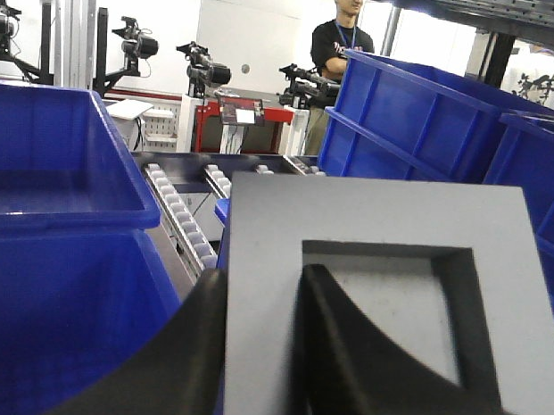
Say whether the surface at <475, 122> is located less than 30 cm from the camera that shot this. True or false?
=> False.
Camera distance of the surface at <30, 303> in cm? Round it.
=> 46 cm.
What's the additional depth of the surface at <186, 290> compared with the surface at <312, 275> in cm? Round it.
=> 45 cm.
